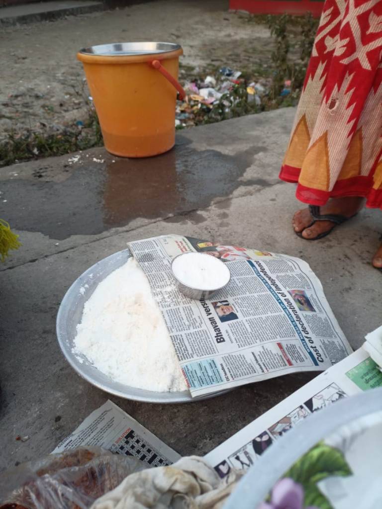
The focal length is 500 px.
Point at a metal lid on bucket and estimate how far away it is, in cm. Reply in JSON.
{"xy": [131, 48], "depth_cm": 150.7}
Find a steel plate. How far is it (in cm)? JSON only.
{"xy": [69, 333], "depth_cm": 84.8}
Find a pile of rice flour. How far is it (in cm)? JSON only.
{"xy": [128, 333], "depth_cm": 84.9}
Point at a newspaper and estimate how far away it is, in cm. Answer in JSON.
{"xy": [243, 316], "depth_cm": 88.0}
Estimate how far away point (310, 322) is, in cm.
89.3
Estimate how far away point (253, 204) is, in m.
1.374
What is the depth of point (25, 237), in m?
1.202
